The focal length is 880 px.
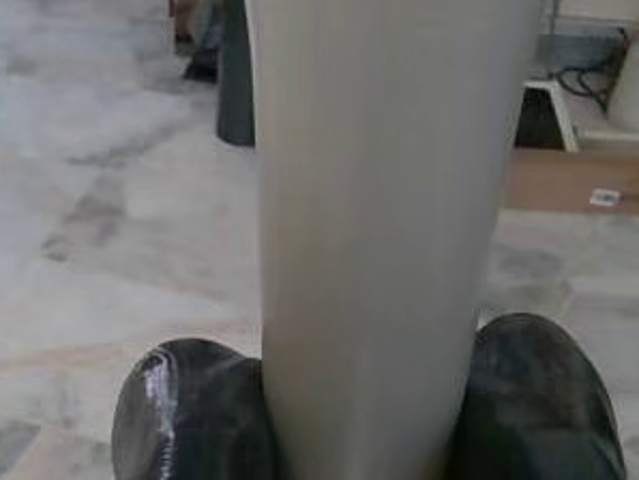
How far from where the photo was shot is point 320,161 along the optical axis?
6.9cm

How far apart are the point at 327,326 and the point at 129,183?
4.795 feet

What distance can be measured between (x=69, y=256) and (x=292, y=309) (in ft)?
4.26

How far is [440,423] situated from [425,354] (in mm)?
10

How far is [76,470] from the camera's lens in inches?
39.09

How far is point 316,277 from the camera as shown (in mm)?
75

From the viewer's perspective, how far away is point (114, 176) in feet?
4.94

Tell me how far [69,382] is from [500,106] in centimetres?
110.8

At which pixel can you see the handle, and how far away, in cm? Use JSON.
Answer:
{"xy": [367, 258], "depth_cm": 7.3}

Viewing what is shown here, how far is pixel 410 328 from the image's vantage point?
0.08m

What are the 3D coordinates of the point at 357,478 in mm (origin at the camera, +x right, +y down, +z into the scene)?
(4, 24, 86)

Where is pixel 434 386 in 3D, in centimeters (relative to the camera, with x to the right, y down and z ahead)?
(1.1, 1.4, 8.2)

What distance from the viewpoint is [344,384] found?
0.262ft

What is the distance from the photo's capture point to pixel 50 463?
3.271 feet

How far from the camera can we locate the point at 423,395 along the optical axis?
0.08 m
